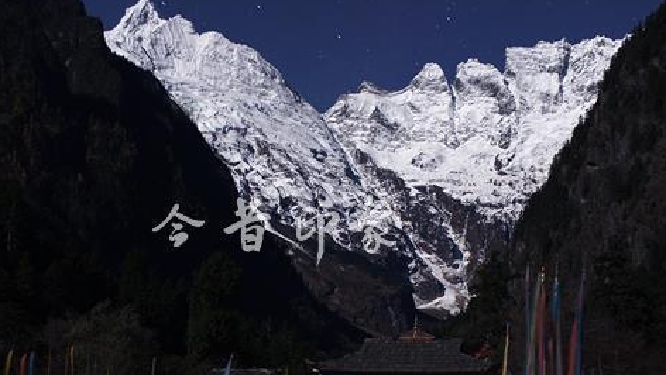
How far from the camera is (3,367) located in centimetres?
7672

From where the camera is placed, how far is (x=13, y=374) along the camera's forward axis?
244ft

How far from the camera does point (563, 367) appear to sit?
48232mm

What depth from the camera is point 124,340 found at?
78261 mm

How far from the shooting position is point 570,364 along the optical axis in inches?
1705

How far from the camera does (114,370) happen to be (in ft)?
245

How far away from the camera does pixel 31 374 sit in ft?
193
